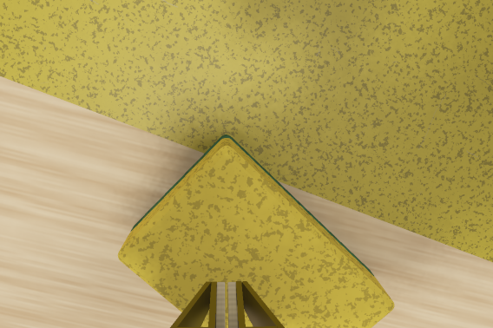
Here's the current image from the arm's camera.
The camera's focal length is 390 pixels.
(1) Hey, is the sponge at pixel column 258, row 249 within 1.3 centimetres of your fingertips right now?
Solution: no
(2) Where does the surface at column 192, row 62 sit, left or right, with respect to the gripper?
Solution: left
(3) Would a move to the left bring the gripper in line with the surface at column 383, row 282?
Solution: no
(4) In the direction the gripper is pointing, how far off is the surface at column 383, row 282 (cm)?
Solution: 4.9
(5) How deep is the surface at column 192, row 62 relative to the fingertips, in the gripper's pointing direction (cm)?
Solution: 4.9
